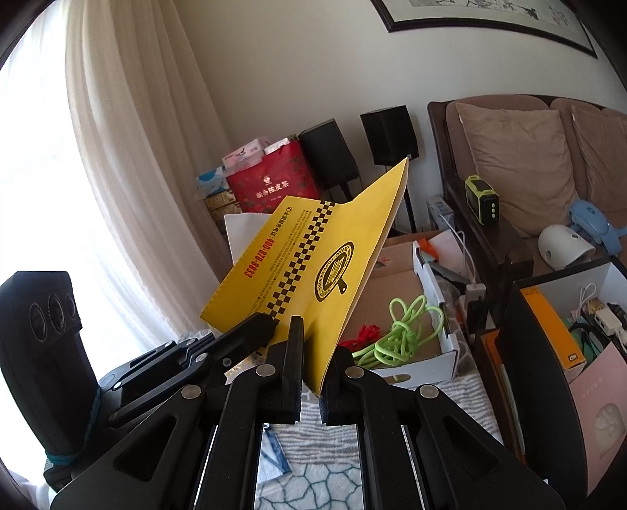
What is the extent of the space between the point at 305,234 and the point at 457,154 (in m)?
0.957

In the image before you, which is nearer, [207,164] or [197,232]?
[197,232]

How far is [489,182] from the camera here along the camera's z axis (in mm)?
624

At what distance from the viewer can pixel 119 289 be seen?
48.6 centimetres

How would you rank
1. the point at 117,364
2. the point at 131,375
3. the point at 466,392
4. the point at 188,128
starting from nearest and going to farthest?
the point at 131,375 < the point at 466,392 < the point at 117,364 < the point at 188,128

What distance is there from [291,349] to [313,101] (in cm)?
109.0

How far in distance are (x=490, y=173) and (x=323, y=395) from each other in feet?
2.919

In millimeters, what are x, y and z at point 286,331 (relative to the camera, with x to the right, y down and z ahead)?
(-12, 42, 140)

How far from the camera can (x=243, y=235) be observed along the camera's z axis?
19.5 centimetres

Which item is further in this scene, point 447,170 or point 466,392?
point 447,170

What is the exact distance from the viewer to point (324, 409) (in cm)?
7.1

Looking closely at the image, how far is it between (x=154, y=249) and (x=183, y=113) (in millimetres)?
580

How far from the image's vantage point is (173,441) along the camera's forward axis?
44 millimetres

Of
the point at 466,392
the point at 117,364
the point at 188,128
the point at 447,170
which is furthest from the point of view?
the point at 447,170

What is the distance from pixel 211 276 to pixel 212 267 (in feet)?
0.153

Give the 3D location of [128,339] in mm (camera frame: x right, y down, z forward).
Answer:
(-509, 222, 522)

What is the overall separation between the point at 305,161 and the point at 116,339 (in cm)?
78.9

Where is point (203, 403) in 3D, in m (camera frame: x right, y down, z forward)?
(-0.034, 0.046, 0.063)

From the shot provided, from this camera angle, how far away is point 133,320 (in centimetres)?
52.3

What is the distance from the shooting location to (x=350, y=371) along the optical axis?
8.1 centimetres

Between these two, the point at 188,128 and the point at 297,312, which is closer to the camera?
the point at 297,312

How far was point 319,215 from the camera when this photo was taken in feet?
0.596

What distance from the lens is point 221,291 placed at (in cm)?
15.0
